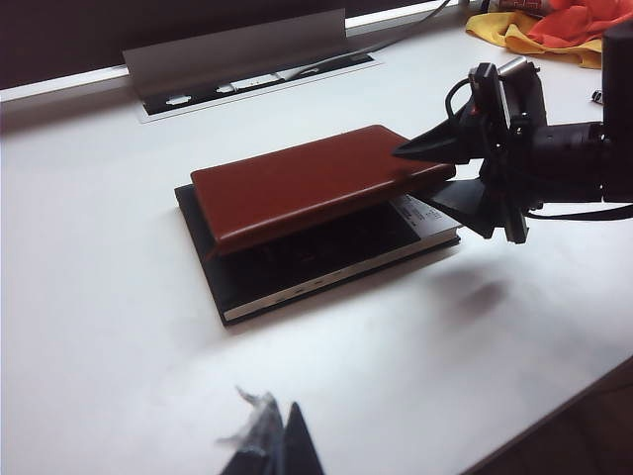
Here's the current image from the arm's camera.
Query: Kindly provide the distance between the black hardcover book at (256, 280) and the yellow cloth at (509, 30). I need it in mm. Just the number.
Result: 679
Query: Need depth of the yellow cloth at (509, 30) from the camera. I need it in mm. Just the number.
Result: 783
